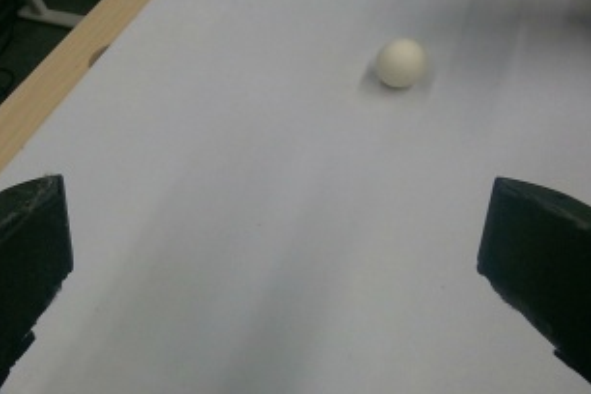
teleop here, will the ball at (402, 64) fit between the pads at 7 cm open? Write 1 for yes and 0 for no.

1

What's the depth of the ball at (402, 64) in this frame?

33.5 cm

